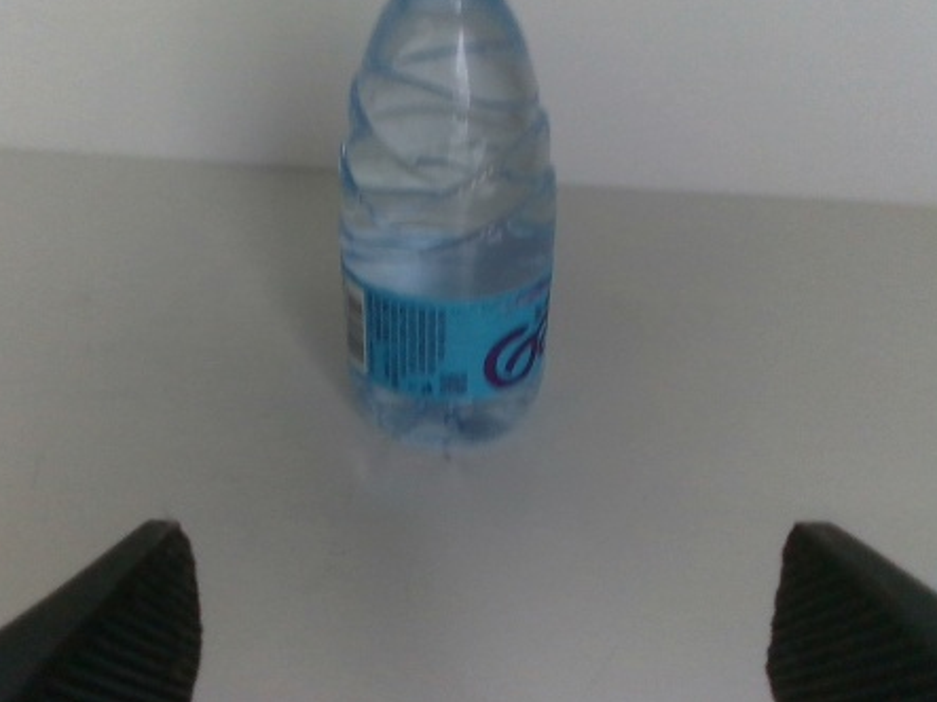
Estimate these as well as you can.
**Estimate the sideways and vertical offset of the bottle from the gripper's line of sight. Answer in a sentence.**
Aiming the tool tip at the bottle without moving forward requires 0.2 inches left and 0.9 inches up.

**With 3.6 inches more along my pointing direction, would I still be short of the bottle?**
yes

